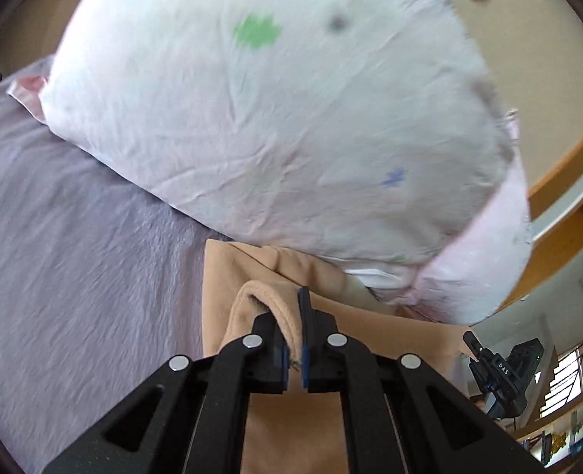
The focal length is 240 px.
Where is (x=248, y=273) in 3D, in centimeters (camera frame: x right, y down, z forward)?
(-3.1, 2.6, 16.9)

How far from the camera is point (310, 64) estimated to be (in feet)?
0.375

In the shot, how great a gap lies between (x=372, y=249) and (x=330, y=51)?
183 millimetres

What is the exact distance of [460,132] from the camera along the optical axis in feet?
0.521

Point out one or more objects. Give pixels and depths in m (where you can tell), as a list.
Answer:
- lilac bed sheet (82, 254)
- tan garment (233, 277): 0.160 m

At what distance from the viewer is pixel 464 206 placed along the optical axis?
0.782ft

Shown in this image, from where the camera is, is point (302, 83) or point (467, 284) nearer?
point (302, 83)

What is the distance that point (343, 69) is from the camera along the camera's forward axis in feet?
0.391

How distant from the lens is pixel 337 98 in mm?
130

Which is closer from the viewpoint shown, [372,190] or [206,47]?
[206,47]

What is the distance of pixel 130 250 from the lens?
0.454 feet

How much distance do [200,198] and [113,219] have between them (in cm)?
7.1

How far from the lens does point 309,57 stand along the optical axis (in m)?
0.112

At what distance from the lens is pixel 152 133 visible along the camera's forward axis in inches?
4.87

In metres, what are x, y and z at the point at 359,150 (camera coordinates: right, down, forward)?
(0.049, -0.062, 0.158)

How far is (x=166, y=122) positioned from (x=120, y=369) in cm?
15.3

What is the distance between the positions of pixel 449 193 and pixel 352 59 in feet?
0.572

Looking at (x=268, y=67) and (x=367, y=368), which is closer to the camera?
(x=367, y=368)
